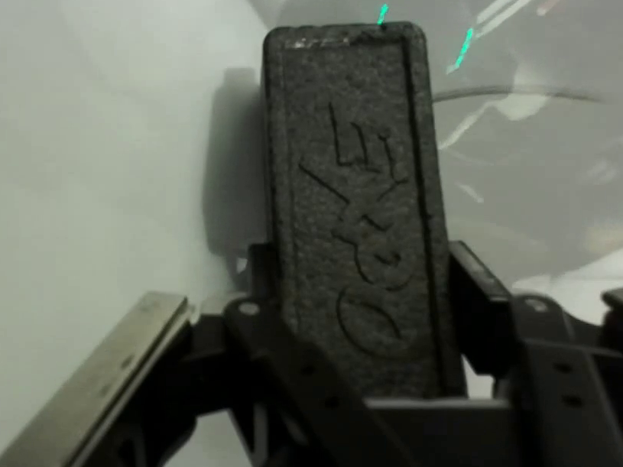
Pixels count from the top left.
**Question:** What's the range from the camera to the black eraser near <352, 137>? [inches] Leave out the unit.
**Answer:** 6.5

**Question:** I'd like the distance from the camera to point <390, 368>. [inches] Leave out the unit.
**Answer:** 6.1

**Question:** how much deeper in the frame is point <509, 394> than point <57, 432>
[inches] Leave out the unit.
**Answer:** 1.0

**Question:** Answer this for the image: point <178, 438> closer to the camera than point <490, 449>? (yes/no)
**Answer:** No.

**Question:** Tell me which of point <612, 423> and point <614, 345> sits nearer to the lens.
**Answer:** point <612, 423>

